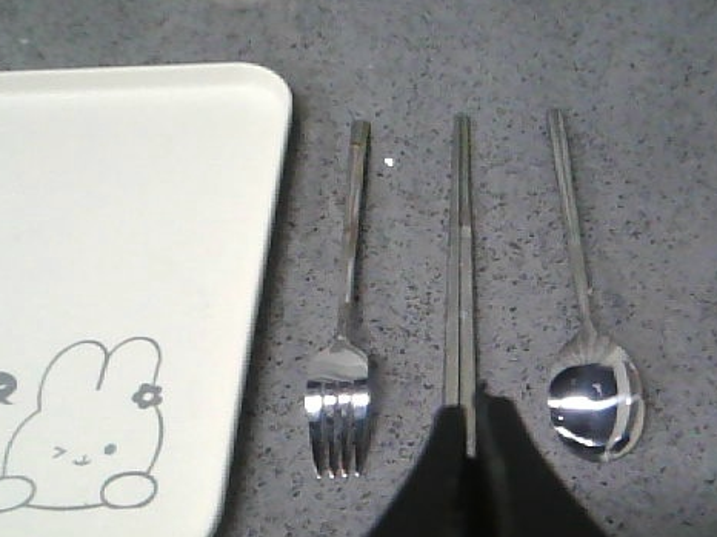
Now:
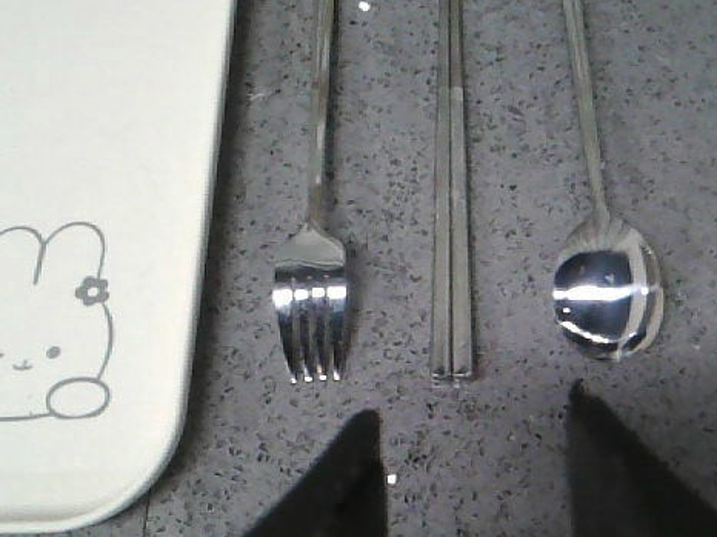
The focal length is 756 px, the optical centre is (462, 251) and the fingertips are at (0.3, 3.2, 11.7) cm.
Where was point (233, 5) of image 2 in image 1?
[280, 161]
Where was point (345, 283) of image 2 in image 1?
[367, 390]
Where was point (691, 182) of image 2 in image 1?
[666, 306]
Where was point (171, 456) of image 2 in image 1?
out of view
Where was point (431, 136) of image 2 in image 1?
[444, 266]
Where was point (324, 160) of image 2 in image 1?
[352, 285]
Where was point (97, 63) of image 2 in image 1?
[164, 207]
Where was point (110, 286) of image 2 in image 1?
[163, 392]
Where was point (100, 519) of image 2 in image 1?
out of view
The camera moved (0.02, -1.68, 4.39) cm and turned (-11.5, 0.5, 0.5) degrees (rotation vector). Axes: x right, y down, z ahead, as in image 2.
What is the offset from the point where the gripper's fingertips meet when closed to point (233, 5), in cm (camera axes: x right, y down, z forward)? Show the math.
Match in image 1: (280, 161)
Lens distortion: small
With the camera's turn undone = (280, 161) rotated by (11.5, -0.5, -0.5) degrees = (263, 2)
Disparity in x = 263 - 233 = 30 px
Pixels from centre = 263 - 462 = -199 px
Depth = (focal length * move right - pixels from centre * move ahead) / disparity = (756 * 0.02 - (-199) * 4.39) / 30 = (15.12 - (-873.61)) / 30 = 888.73 / 30 = 29.6 cm
Right of the camera = (x - centre x) * depth / focal length = (233 - 462) * 29.6 / 756 = -9.0 cm
Down from the camera = (y - centre y) * depth / focal length = (5 - 251) * 29.6 / 756 = -9.6 cm
From the fingertips = (right, down, depth) - fingertips = (-9.0, -9.6, 29.6) - (0.3, 3.2, 11.7) = (-9.3, -12.8, 17.9) cm
Would closing now pinch that exact spot? no
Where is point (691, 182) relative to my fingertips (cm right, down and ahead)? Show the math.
Match in image 1: (666, 306)
Lens distortion: small
With the camera's turn undone = (666, 306) rotated by (11.5, -0.5, -0.5) degrees = (660, 152)
Disparity in x = 660 - 691 = -31 px
Pixels from centre = 660 - 462 = 198 px
Depth = (focal length * move right - pixels from centre * move ahead) / disparity = (756 * 0.02 - 198 * 4.39) / (-31) = (15.12 - 869.22) / (-31) = -854.1 / (-31) = 27.6 cm
Right of the camera = (x - centre x) * depth / focal length = (691 - 462) * 27.6 / 756 = 8.4 cm
Down from the camera = (y - centre y) * depth / focal length = (182 - 251) * 27.6 / 756 = -2.5 cm
From the fingertips = (right, down, depth) - fingertips = (8.4, -2.5, 27.6) - (0.3, 3.2, 11.7) = (8.1, -5.7, 15.9) cm
Would closing now pinch that exact spot? no
